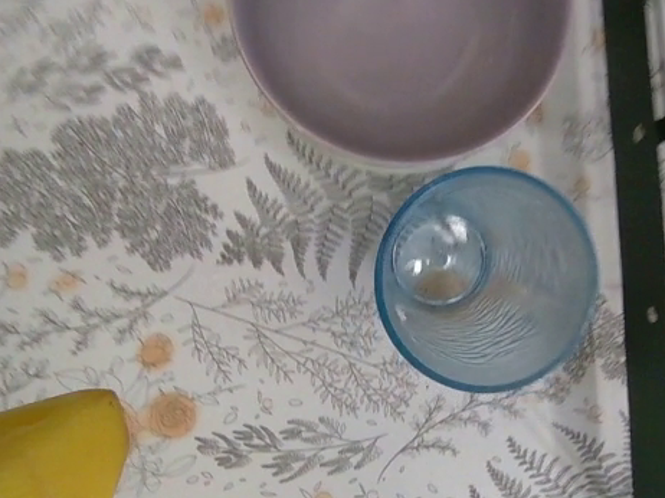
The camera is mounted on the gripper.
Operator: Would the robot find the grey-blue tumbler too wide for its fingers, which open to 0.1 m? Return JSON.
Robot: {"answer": false}
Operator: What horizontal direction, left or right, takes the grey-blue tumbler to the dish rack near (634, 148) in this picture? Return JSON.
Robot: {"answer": "right"}
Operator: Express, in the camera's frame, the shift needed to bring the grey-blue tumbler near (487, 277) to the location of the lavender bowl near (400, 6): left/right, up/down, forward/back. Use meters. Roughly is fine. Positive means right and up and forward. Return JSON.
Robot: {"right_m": -0.05, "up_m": 0.15, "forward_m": -0.02}
